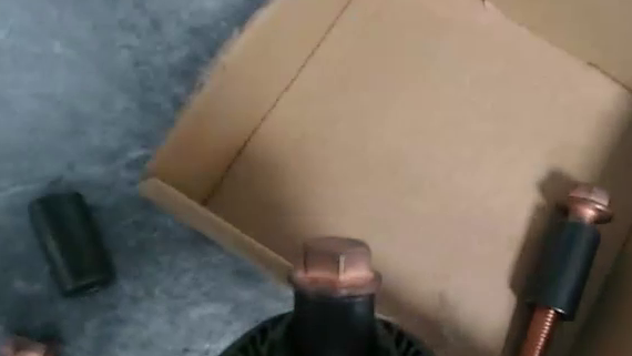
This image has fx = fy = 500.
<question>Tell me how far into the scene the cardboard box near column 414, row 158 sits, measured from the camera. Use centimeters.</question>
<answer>21.5</answer>
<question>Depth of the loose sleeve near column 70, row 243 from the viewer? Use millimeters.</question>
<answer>180</answer>
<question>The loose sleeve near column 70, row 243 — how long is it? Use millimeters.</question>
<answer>40</answer>
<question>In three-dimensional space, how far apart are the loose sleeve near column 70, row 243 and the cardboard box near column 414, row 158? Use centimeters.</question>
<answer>13.7</answer>
